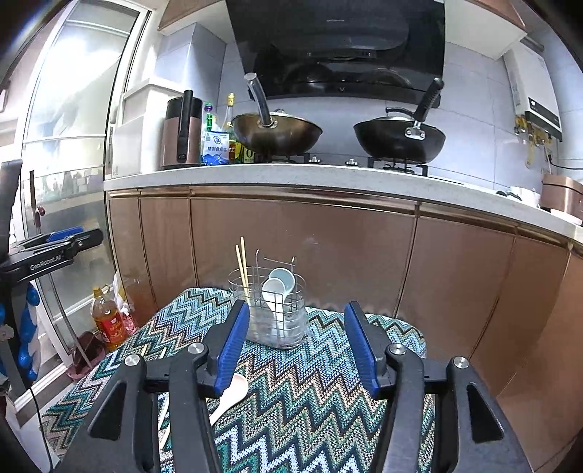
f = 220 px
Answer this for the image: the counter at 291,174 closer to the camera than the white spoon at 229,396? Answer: No.
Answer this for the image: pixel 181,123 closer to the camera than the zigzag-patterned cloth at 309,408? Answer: No.
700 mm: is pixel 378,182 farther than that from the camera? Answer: No.
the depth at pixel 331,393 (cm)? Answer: Around 30.2 cm.
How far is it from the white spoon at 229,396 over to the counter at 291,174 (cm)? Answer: About 43.4 cm.
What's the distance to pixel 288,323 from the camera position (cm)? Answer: Approximately 38.2 cm.
